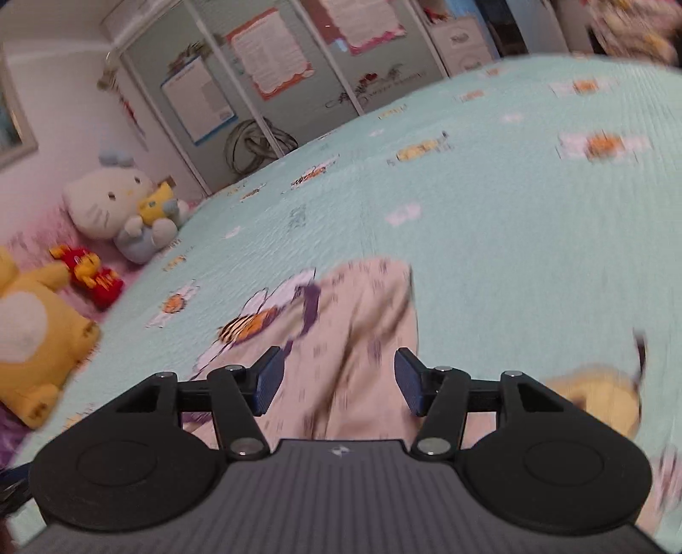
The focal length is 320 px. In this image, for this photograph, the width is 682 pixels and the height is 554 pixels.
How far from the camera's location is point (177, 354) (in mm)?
422

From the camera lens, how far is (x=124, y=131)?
65.14 inches

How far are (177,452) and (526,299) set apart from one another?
0.792 ft

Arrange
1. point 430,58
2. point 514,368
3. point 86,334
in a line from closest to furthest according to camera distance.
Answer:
point 514,368
point 86,334
point 430,58

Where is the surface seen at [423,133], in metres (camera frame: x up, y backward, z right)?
(0.339, -0.678, 0.192)

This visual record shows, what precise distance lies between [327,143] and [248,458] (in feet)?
3.858

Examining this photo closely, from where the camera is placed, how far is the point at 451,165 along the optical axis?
0.470 m

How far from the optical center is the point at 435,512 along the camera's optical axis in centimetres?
4.0

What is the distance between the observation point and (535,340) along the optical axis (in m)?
0.186

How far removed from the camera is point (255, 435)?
0.060 metres

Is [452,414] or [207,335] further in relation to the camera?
[207,335]

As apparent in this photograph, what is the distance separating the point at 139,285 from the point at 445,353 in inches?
41.12

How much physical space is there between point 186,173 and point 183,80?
77.0 centimetres

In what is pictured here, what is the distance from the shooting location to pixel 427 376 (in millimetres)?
98

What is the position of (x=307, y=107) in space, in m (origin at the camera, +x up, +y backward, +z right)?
(1.229, -2.066, -0.247)

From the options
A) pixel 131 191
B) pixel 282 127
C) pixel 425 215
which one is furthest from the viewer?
pixel 282 127

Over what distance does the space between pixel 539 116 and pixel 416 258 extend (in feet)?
1.473

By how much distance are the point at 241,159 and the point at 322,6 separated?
52.53 inches

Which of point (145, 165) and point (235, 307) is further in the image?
point (145, 165)

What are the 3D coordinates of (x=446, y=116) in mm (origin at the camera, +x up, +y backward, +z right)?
(415, -714, 268)

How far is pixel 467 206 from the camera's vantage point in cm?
35.3

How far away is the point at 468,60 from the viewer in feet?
5.759

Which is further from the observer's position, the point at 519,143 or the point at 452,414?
the point at 519,143
